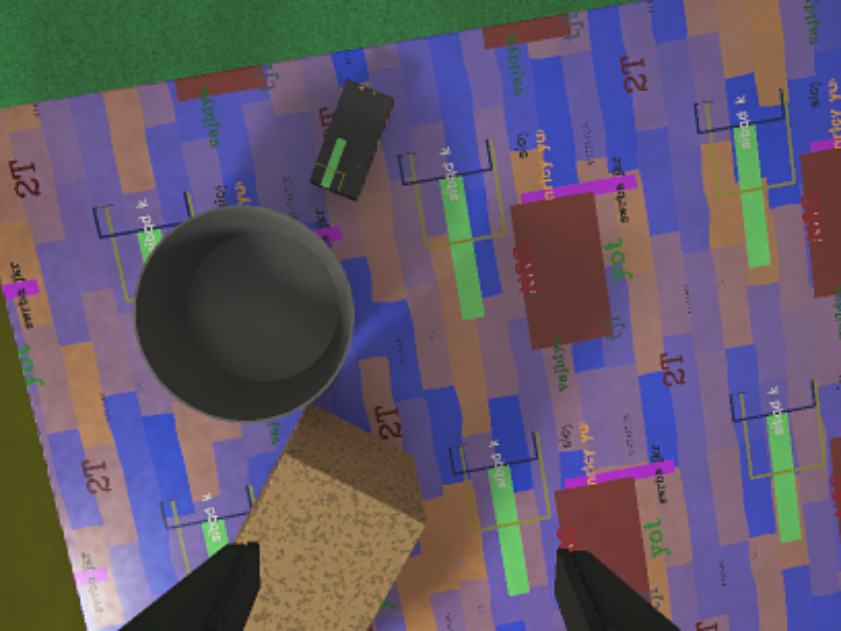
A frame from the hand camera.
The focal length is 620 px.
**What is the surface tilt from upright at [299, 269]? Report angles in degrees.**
About 90 deg

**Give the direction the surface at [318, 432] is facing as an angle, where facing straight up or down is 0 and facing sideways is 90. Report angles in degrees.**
About 90 deg

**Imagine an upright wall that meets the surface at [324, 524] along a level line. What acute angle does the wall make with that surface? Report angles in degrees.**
About 90 deg

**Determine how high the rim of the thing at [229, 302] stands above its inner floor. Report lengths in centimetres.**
About 7.0 cm

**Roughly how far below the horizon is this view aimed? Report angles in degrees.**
About 83 deg

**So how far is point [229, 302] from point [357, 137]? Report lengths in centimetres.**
About 15.4 cm

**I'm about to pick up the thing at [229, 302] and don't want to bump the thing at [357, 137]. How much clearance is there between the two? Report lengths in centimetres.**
About 3.5 cm

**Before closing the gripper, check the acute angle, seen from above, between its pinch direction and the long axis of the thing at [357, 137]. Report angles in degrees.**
About 70 deg

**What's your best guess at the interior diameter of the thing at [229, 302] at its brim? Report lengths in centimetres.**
About 13.7 cm

